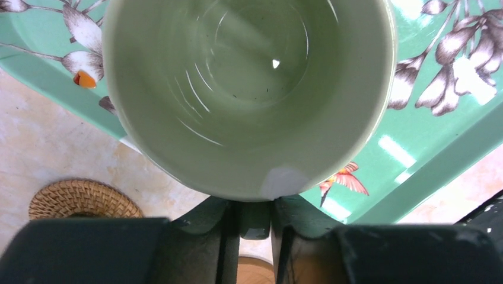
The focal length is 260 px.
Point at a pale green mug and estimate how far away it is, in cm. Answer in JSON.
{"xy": [248, 80], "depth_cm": 14.0}
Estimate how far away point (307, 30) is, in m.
0.127
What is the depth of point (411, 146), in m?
0.187
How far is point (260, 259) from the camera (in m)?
0.243
